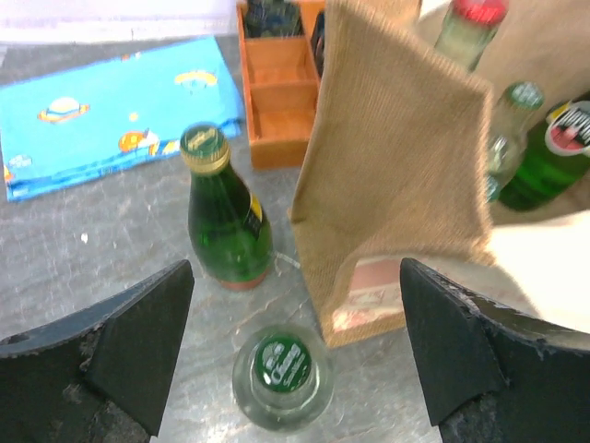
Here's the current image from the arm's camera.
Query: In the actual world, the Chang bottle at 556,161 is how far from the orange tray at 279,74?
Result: approximately 34.6 cm
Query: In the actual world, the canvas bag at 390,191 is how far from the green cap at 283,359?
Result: approximately 12.0 cm
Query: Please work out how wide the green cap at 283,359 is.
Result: approximately 2.6 cm
